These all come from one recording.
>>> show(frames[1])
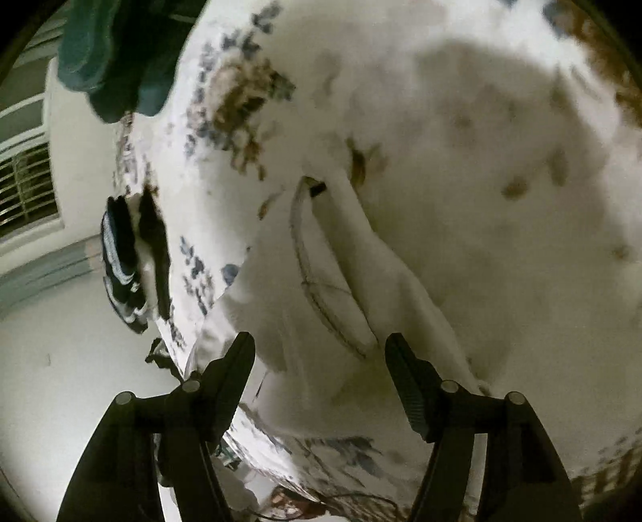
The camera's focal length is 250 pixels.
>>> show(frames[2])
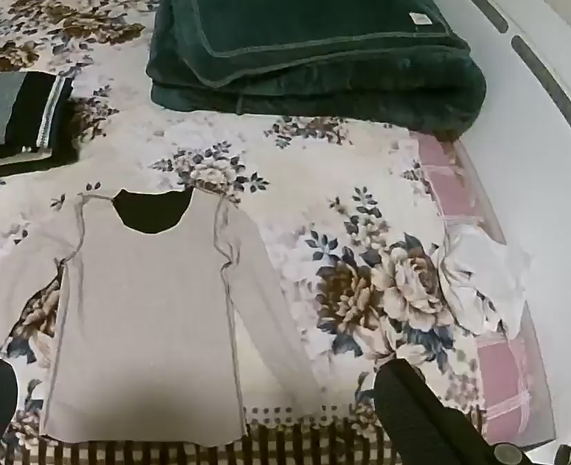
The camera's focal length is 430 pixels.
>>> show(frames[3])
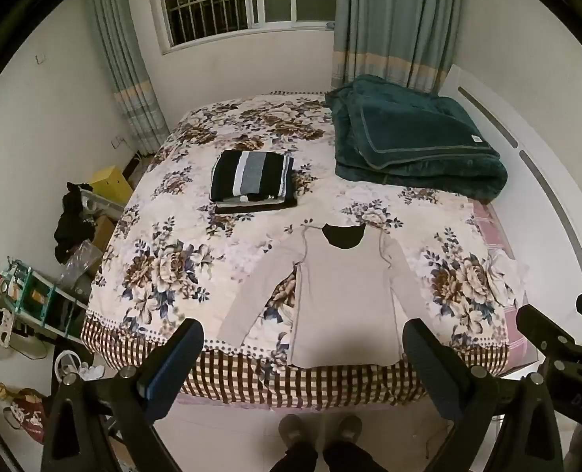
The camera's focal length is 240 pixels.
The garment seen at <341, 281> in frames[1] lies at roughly 6.4 inches from the camera.
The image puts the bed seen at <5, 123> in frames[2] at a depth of 28.1 inches.
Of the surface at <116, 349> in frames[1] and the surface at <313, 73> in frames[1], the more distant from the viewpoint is the surface at <116, 349> in frames[1].
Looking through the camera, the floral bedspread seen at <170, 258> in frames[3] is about 32.9 inches away.
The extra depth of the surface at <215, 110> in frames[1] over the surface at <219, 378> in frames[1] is 6.0 inches.
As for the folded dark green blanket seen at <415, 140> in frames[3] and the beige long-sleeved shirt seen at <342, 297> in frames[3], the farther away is the folded dark green blanket.
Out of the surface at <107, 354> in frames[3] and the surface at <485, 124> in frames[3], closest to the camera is the surface at <107, 354> in frames[3].
